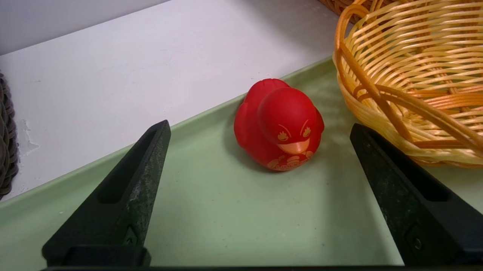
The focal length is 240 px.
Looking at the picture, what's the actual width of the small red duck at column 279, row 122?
4.3 centimeters
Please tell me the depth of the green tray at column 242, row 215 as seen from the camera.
12.0 centimeters
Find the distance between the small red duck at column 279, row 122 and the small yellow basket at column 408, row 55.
10.3 centimeters
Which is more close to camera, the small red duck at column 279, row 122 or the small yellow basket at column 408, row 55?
the small red duck
